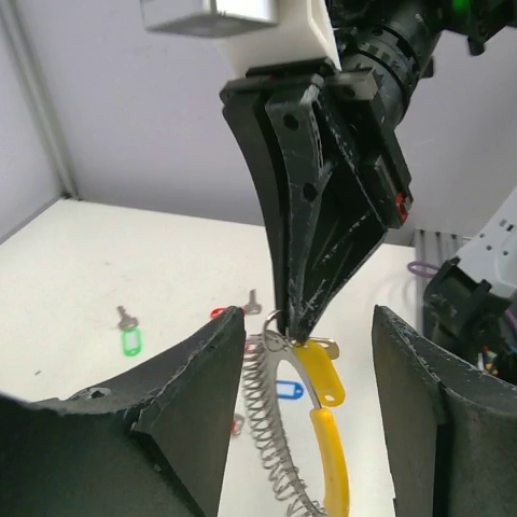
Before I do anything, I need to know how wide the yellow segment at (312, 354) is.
1.4 cm

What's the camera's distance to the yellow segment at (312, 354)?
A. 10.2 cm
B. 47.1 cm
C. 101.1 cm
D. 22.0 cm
D

